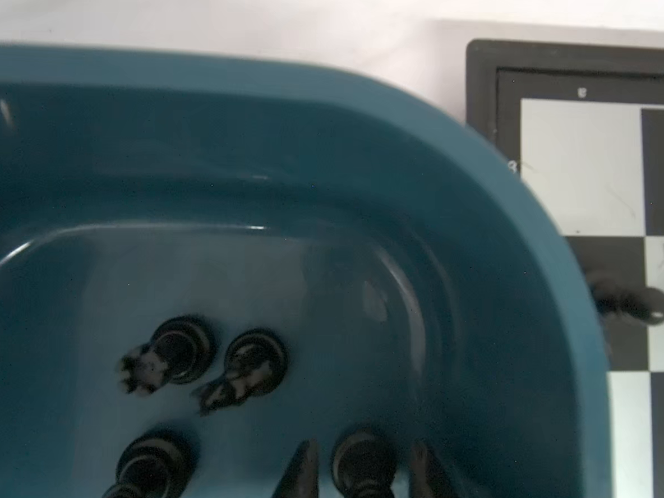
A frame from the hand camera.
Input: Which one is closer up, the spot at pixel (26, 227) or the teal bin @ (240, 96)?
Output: teal bin @ (240, 96)
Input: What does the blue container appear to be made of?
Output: Smooth, shiny plastic
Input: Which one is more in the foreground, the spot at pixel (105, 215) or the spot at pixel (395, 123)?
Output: spot at pixel (395, 123)
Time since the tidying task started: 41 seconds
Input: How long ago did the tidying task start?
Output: 41 seconds ago
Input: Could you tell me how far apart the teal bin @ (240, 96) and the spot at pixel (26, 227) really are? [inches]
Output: 3.6
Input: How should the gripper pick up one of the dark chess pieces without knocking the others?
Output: Close the fingers gently around one piece and lift it straight up, keeping clear of its neighbours.
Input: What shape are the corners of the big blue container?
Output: The visible corner of the container is rounded.
